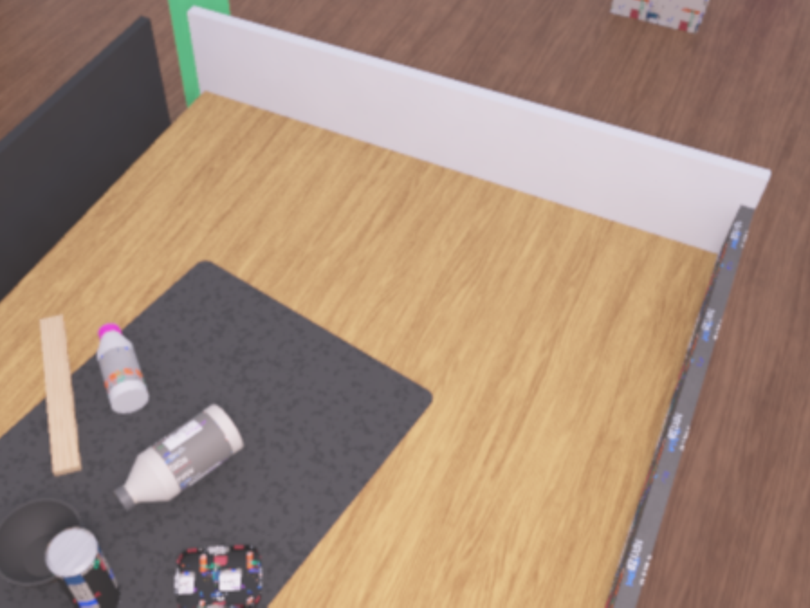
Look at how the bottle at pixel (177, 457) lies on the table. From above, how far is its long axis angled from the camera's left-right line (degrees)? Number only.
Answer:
43
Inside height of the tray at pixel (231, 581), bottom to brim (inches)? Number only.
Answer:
0.5
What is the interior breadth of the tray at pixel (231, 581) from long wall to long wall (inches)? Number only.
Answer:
2.7
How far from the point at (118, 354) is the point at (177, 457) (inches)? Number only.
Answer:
7.7
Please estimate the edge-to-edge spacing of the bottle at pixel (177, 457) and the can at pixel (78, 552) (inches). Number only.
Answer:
2.8
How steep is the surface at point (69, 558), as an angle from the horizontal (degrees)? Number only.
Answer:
0
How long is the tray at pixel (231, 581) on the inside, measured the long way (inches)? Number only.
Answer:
3.7
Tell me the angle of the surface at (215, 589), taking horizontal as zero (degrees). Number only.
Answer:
0
